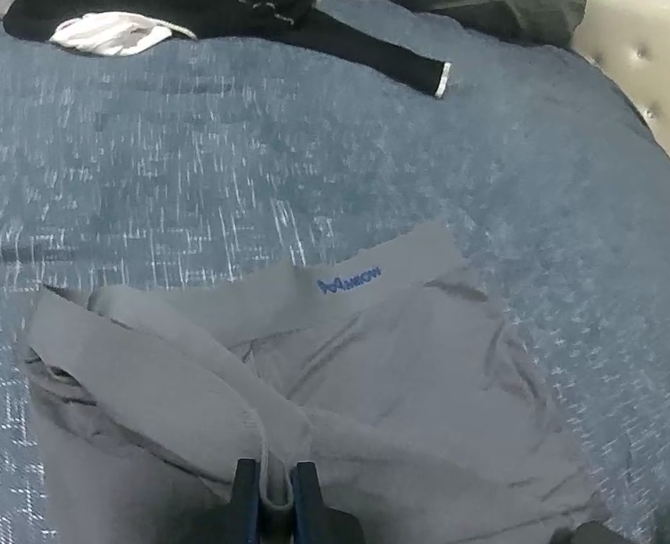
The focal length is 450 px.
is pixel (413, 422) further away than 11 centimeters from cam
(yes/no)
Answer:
Yes
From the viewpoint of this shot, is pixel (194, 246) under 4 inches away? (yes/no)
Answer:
No
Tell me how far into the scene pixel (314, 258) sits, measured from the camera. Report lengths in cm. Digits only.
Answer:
23.8
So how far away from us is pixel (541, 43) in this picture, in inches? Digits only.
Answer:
32.4
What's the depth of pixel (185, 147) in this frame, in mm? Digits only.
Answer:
273
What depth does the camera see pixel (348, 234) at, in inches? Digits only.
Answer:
10.3
